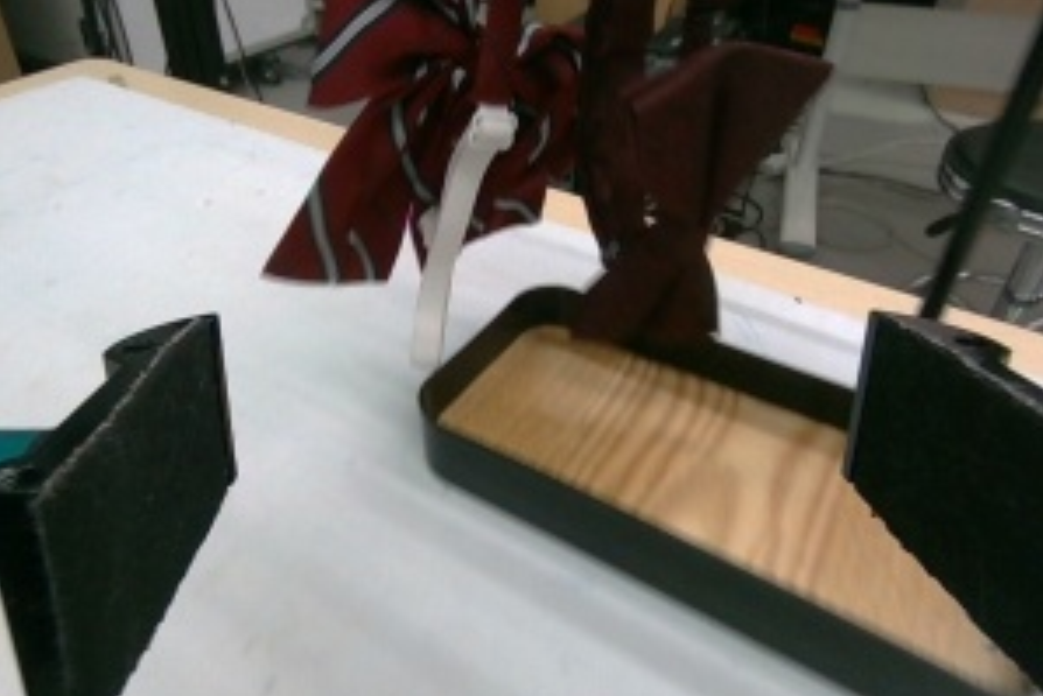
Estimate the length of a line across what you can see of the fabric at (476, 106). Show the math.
True span: about 8.6 cm
Endpoints: (317, 72), (573, 128)
Span in the image = sqrt((573 - 317)^2 + (128 - 72)^2) = 262 px
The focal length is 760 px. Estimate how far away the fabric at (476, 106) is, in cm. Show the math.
Distance = focal length * true span / span in the image = 760 * 8.6 / 262 = 24.9 cm
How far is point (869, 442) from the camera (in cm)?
9.6
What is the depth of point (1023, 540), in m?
0.07
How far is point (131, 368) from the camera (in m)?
0.08
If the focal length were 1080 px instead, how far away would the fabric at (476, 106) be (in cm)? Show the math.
Distance = focal length * true span / span in the image = 1080 * 8.6 / 262 = 35.5 cm
